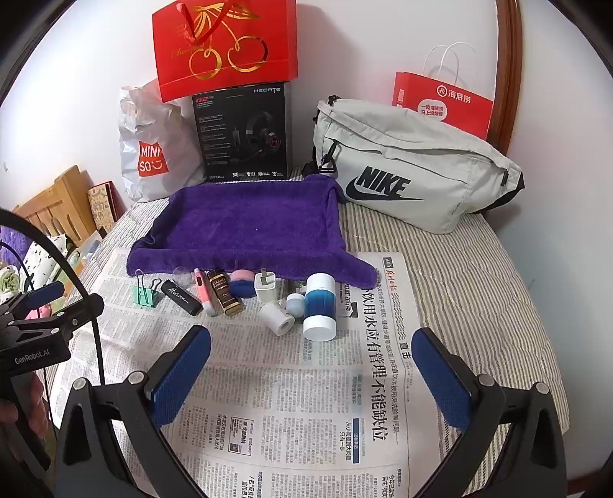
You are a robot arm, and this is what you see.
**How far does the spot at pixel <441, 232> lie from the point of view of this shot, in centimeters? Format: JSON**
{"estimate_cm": 39.4}

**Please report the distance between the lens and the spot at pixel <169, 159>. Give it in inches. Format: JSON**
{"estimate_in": 16.5}

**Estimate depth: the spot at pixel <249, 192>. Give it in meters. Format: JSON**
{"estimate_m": 0.457}

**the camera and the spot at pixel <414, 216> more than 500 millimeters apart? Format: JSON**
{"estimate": false}

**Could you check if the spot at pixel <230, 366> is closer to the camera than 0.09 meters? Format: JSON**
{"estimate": false}

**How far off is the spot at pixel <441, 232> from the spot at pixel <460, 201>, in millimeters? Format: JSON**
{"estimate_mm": 79}

